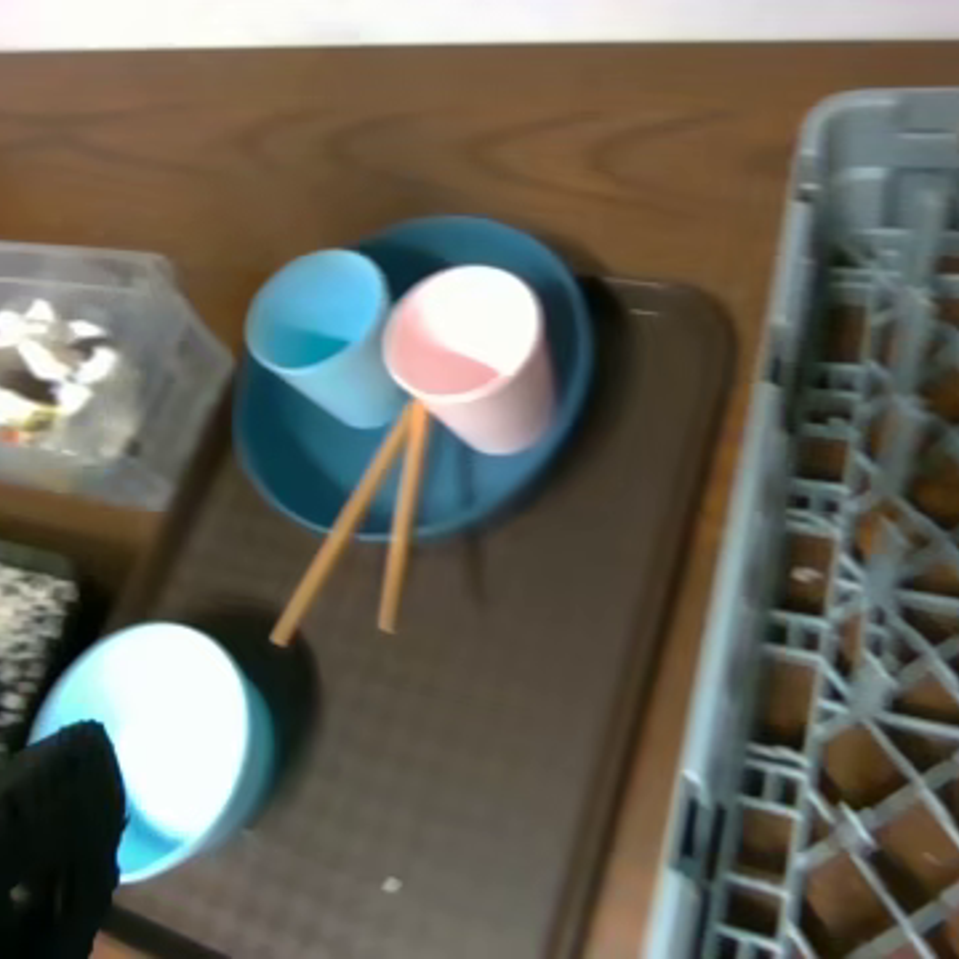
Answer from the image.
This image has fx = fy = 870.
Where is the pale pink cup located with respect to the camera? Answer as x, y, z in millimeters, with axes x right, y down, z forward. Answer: (-28, -70, 440)
